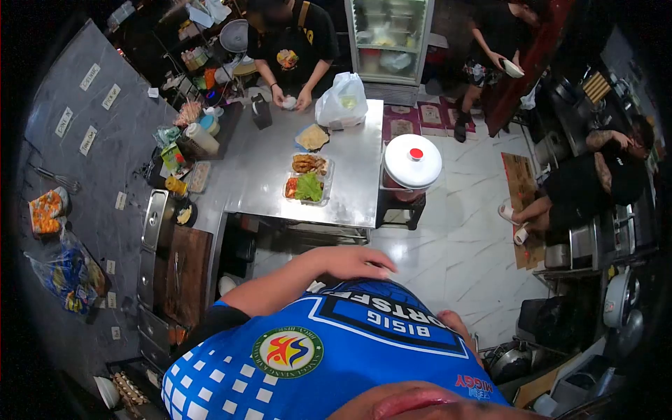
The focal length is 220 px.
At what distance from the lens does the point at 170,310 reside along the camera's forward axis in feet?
2.298

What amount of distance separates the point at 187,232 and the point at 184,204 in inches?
6.16

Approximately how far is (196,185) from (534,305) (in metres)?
2.746

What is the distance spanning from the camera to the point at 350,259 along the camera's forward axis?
437mm

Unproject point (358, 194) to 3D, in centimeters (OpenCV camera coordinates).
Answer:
(5.8, -6.0, 86.7)

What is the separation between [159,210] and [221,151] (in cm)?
45.6

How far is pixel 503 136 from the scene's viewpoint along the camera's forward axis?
1680mm

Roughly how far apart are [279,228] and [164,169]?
3.043ft

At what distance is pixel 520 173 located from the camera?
5.244 ft

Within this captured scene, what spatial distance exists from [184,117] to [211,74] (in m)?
1.437

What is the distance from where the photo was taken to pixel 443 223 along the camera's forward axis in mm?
1591

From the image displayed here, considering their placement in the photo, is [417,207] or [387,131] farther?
[387,131]

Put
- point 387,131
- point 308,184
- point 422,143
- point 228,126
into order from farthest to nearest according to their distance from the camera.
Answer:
1. point 387,131
2. point 228,126
3. point 422,143
4. point 308,184

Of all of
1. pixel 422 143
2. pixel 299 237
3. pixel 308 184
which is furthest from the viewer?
pixel 299 237

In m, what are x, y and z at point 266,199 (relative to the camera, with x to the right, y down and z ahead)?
(-0.338, -0.044, 0.890)

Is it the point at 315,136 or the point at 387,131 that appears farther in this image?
the point at 387,131

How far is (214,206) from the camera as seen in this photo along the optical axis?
90.6 cm

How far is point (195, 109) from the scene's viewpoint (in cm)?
91.8

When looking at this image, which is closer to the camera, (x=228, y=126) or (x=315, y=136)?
(x=315, y=136)

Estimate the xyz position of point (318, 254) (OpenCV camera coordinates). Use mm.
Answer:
(-53, 94, 440)

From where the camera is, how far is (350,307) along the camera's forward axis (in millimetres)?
278

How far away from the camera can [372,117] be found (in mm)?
952

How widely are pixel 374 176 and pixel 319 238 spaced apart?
0.916m
